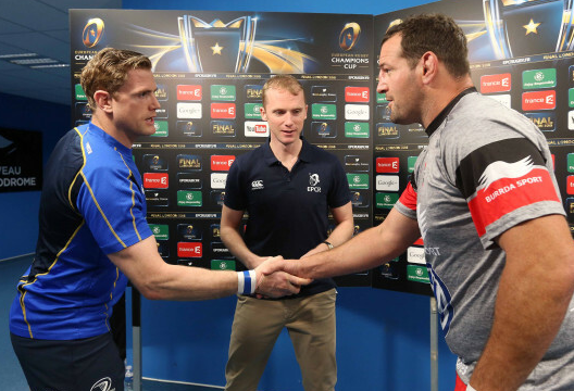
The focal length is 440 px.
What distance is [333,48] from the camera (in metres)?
2.38

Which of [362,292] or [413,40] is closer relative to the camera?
[413,40]

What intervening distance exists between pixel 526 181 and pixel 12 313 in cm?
150

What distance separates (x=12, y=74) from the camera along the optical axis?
618cm

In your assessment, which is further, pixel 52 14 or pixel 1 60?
pixel 1 60

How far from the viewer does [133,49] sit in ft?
7.78

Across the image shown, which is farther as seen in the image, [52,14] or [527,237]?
[52,14]

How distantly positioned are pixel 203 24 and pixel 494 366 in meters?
2.19

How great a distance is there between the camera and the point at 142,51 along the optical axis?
2.38m

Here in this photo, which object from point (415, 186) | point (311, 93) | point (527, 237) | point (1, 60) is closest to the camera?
point (527, 237)

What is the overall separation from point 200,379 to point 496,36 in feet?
8.85

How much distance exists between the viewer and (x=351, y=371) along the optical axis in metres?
2.80

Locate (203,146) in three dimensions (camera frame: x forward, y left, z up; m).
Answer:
(2.45, 0.46, 0.27)

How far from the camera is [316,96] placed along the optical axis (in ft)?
7.86

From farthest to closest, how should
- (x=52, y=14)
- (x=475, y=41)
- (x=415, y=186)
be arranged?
(x=52, y=14) → (x=475, y=41) → (x=415, y=186)

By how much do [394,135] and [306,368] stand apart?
1240 mm

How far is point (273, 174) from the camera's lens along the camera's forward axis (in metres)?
2.05

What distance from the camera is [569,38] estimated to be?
1770mm

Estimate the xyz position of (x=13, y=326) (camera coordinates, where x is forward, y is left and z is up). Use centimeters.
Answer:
(139, 85, -41)

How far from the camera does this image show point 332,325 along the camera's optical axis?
2.07 metres

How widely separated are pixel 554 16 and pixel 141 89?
1651 mm

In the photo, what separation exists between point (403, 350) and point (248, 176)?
1.51 meters

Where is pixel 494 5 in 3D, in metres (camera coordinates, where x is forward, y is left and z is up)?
(1.94, -0.92, 0.84)
